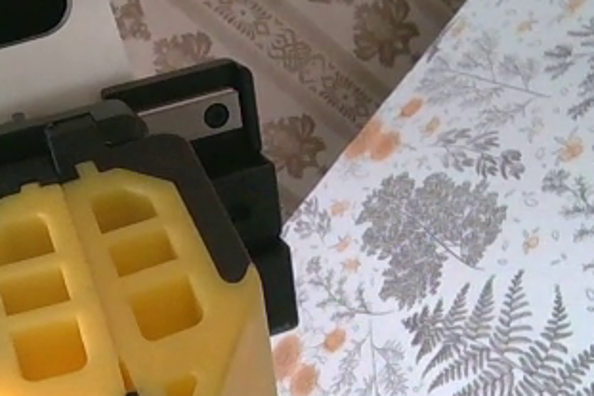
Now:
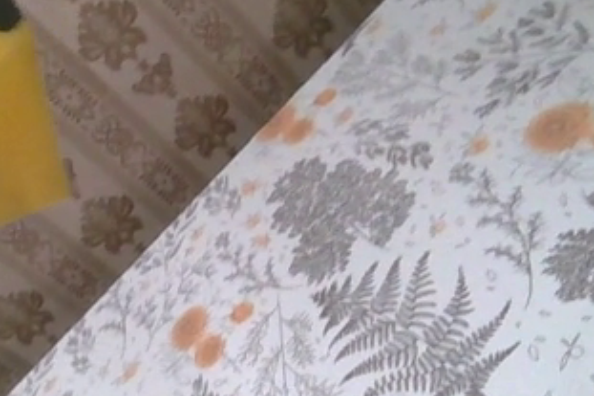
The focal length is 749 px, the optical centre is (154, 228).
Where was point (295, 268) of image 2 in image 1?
[385, 293]
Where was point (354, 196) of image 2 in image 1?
[443, 212]
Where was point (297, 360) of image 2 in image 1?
[389, 391]
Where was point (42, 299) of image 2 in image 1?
hidden
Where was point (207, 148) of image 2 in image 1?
[296, 168]
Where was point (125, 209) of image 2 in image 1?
hidden
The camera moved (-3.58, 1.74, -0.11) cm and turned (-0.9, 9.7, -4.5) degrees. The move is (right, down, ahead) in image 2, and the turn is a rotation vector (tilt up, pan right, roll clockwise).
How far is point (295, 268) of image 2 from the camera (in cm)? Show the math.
Same point in image 1: (385, 293)
Lens distortion: small
With the camera's turn undone = (385, 293) rotated by (0.9, -9.7, 4.5) degrees = (247, 291)
Disparity in x = 247 - 295 = -48 px
Pixels from centre = 247 - 154 = 93 px
Depth = (focal length * move right - pixels from centre * move ahead) / disparity = (749 * (-3.58) - 93 * (-0.11)) / (-48) = (-2681.42 - (-10.23)) / (-48) = -2671.19 / (-48) = 55.6 cm
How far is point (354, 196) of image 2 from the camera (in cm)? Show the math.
Same point in image 1: (443, 212)
Lens distortion: small
With the camera's turn undone = (443, 212) rotated by (0.9, -9.7, 4.5) degrees = (306, 218)
Disparity in x = 306 - 354 = -48 px
Pixels from centre = 306 - 154 = 152 px
Depth = (focal length * move right - pixels from centre * move ahead) / disparity = (749 * (-3.58) - 152 * (-0.11)) / (-48) = (-2681.42 - (-16.72)) / (-48) = -2664.7 / (-48) = 55.5 cm
